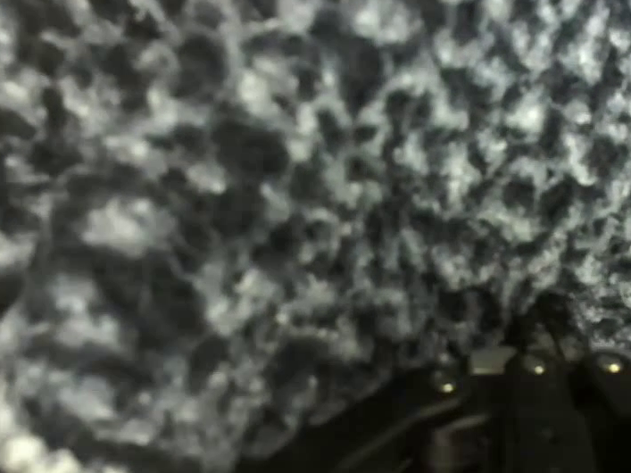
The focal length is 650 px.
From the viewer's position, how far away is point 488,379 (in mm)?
125

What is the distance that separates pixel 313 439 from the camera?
10.5cm

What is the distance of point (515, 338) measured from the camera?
0.144 m

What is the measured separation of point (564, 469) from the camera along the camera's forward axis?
8.5 cm

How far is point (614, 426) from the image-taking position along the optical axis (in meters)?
0.102

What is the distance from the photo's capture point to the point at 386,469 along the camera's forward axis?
0.336 feet

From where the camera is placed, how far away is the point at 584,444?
9.0 cm

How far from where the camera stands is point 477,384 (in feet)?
0.404

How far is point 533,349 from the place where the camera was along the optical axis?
13.0 cm
